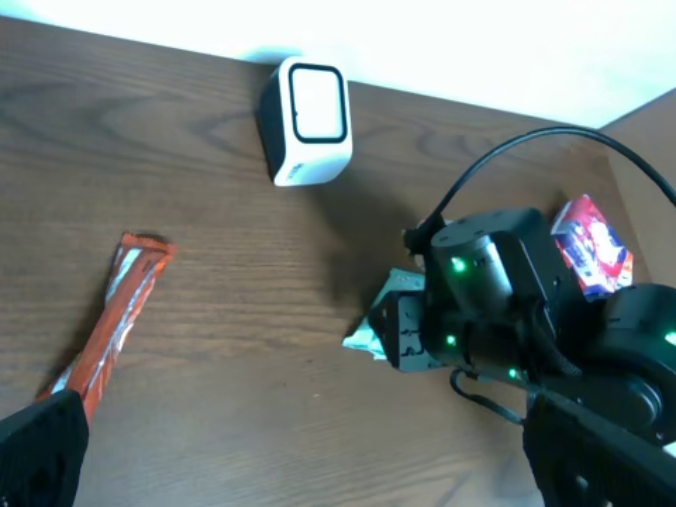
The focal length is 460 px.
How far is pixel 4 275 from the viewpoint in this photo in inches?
14.03

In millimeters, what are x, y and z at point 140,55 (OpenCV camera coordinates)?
(-216, -216, 482)

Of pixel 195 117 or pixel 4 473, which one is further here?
pixel 195 117

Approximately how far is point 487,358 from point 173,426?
0.271 m

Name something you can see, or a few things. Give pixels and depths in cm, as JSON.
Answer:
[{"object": "scanner", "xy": [309, 113], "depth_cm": 48.8}, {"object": "packet", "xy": [362, 337], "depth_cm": 51.1}]

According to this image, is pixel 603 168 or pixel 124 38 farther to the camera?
pixel 603 168

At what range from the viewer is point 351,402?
50.1 centimetres

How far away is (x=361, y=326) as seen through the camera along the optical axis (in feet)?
1.706

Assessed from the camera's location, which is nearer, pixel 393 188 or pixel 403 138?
pixel 393 188

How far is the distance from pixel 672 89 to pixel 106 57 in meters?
0.972

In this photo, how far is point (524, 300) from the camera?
0.951 ft

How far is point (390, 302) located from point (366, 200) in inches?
8.76

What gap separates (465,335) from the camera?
34.9 centimetres

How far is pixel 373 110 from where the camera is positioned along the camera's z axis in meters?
0.659

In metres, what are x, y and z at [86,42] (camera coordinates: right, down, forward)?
(-0.261, -0.218, 0.453)

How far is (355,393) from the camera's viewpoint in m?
0.506

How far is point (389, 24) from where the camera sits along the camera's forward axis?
55.3cm

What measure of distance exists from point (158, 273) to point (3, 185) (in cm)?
15.2
